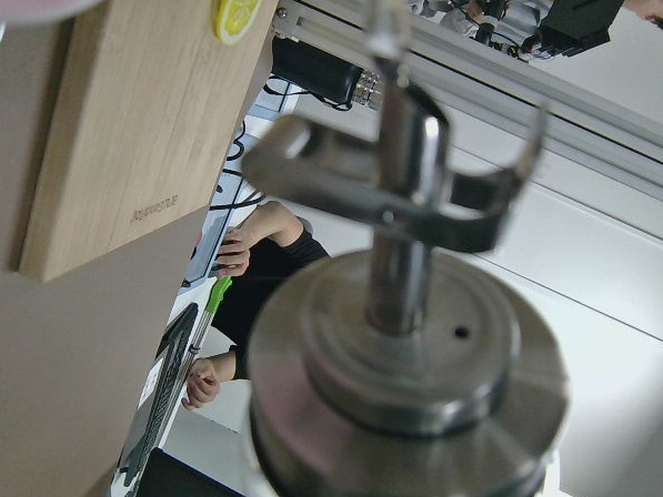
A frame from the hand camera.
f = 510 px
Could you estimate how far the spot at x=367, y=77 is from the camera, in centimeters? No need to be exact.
65 cm
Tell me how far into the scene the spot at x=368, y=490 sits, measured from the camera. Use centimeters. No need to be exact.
12 cm
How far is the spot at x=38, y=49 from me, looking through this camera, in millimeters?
236 mm
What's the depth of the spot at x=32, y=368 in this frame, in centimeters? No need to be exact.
36 cm
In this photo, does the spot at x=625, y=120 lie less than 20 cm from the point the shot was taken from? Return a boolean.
false
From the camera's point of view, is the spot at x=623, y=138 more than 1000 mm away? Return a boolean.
false
